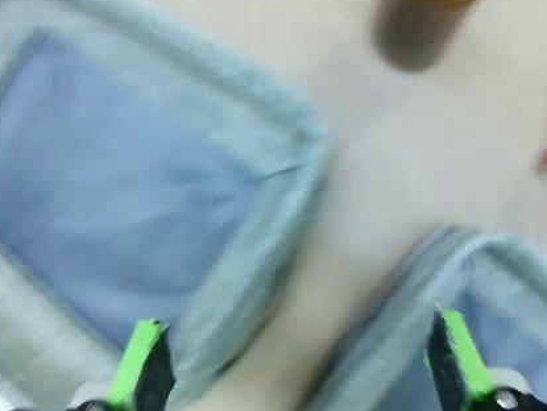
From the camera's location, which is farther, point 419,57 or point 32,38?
point 32,38

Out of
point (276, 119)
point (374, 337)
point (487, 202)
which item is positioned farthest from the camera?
point (487, 202)

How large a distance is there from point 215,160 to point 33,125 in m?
0.145

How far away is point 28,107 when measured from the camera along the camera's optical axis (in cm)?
32.5

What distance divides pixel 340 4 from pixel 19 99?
250 mm

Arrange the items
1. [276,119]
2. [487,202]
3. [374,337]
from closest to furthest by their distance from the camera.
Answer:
[374,337] → [276,119] → [487,202]

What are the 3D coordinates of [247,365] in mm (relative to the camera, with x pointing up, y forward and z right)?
(-108, 311, -18)

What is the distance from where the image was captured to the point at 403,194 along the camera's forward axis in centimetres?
30.7

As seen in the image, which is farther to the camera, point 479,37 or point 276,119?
point 479,37

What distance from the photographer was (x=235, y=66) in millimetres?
233

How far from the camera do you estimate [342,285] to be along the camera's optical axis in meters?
0.308

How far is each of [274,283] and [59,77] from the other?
216 mm

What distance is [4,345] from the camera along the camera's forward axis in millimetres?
259

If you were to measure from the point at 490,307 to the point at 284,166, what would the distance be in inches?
6.49

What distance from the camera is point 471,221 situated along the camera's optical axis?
303 millimetres

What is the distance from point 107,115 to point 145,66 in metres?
0.044

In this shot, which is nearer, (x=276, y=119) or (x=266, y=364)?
(x=276, y=119)

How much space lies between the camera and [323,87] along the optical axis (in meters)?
0.315

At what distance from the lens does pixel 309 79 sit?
31.6 cm

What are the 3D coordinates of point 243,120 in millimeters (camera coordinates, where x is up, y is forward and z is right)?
(54, 302, -19)

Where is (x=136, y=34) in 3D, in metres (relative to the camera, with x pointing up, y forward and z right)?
(0.110, 0.289, -0.089)

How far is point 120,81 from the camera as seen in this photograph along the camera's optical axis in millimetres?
319

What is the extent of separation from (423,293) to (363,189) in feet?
0.343
